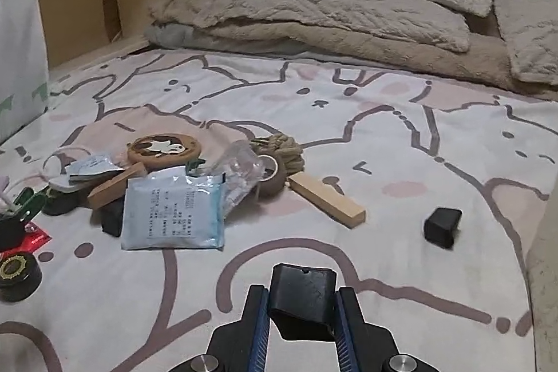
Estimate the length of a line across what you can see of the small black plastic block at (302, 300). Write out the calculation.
Actual size ≈ 2.6 cm
Opposite edges: (301, 340), (303, 266)
Size in pixels = sqrt((303 - 301)^2 + (340 - 266)^2) = 74 px
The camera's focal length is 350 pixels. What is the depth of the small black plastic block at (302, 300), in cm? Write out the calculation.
Distance from the camera = focal length * actual size / size in pixels = 350 * 2.6 / 74 = 12.3 cm
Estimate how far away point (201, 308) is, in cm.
23.4
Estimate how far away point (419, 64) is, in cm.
67.9
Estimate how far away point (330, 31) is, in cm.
71.9
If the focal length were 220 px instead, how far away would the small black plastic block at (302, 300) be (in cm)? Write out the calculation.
Distance from the camera = focal length * actual size / size in pixels = 220 * 2.6 / 74 = 7.7 cm
